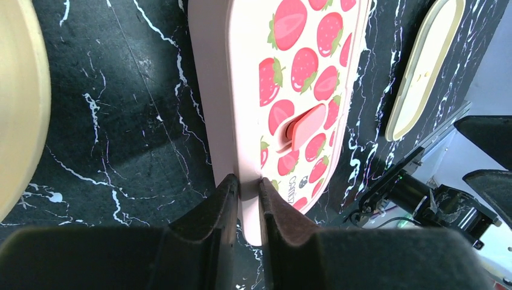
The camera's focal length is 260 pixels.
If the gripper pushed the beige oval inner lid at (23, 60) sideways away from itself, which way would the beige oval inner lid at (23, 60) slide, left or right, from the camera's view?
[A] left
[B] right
[A] left
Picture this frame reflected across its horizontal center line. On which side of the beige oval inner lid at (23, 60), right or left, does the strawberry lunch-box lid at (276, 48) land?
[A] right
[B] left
[A] right
